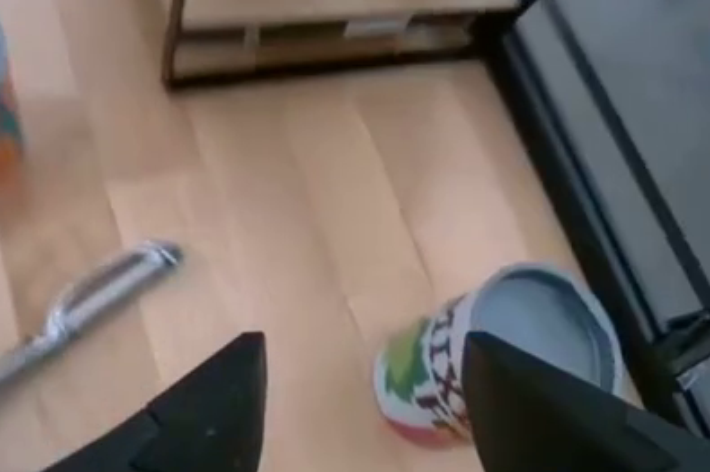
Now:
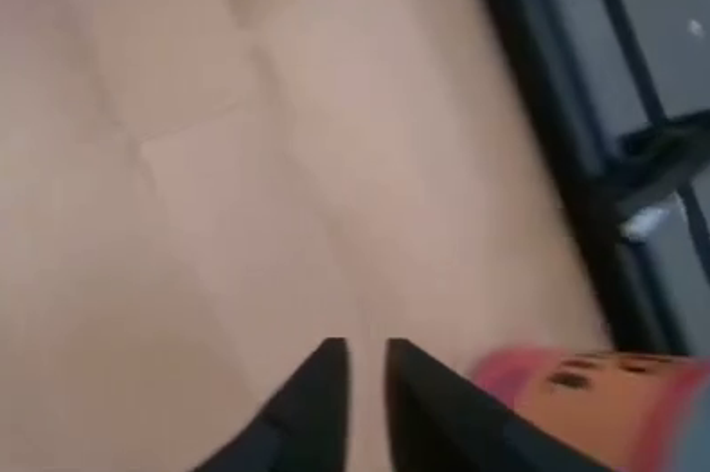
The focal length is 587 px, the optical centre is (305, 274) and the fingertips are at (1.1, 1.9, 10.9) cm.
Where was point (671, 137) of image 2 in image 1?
[705, 318]
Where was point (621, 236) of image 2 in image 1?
[678, 385]
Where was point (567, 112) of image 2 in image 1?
[626, 296]
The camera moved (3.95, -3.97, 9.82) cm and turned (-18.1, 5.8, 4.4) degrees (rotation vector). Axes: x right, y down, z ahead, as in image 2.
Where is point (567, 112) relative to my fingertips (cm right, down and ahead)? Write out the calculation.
Same point in image 1: (626, 296)
Lens distortion: small, but the shift is too small to rely on once the turn is undone
Depth: about 22.4 cm
Right of the camera: about 10.1 cm
Down from the camera: about -6.3 cm
From the fingertips = (right, down, depth) - fingertips = (10.1, -6.3, 22.4) - (1.1, 1.9, 10.9) = (9.0, -8.2, 11.5) cm
Between the fingers? no
